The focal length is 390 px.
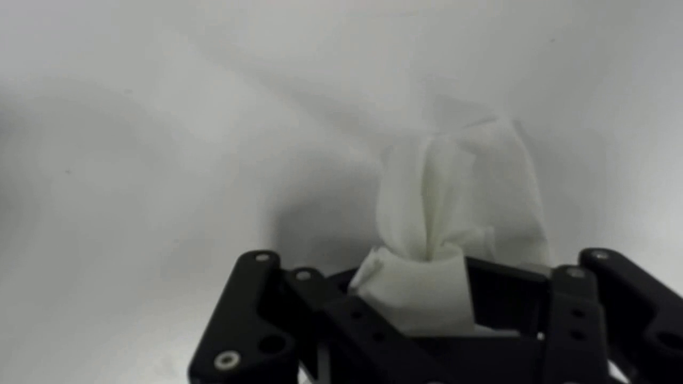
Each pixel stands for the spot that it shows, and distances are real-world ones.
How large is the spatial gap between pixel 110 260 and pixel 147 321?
29mm

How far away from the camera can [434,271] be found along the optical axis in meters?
0.120

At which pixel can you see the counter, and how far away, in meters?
(134,160), 0.152 meters

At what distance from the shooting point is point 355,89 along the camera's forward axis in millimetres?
149

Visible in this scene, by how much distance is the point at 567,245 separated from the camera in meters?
0.153

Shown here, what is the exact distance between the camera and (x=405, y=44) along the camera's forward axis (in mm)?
147

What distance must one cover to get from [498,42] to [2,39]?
0.187 m

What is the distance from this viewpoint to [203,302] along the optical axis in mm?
157

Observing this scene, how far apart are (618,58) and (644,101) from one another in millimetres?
19

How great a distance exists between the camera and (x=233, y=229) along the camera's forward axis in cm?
15.4

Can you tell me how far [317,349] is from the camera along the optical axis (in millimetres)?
102

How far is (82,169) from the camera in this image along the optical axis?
15.3cm

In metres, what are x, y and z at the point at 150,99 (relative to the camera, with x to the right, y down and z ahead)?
(-0.074, -0.037, 0.150)

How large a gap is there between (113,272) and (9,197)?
5.0 centimetres

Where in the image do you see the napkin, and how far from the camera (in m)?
(469, 176), 0.149 m

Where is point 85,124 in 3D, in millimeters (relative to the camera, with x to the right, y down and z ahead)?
(-100, -27, 151)
